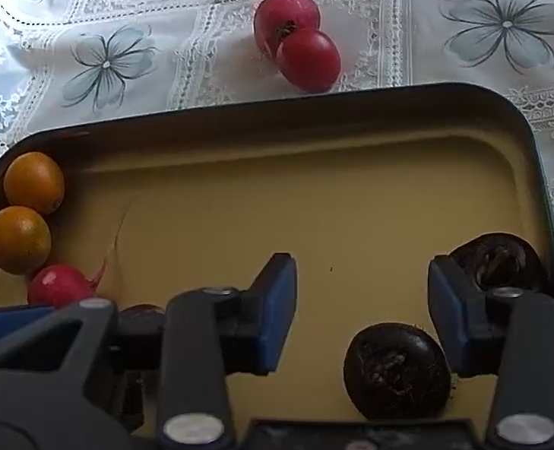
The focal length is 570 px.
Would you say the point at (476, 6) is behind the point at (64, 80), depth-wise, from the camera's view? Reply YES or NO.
NO
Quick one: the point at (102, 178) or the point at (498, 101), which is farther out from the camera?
the point at (102, 178)
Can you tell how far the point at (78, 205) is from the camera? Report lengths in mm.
322mm
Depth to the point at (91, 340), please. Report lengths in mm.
82mm
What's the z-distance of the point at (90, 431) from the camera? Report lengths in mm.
61mm
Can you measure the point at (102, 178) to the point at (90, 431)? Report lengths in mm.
281mm
